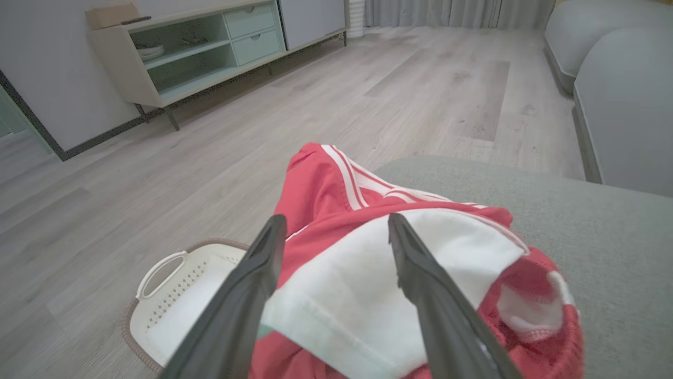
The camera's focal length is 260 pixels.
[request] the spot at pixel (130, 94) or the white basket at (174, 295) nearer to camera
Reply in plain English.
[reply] The white basket at (174, 295) is closer.
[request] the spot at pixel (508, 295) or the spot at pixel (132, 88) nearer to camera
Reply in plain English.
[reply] The spot at pixel (508, 295) is closer.
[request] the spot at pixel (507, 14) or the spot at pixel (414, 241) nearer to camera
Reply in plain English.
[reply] The spot at pixel (414, 241) is closer.
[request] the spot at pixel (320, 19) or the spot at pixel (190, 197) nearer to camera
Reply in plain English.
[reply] The spot at pixel (190, 197) is closer.
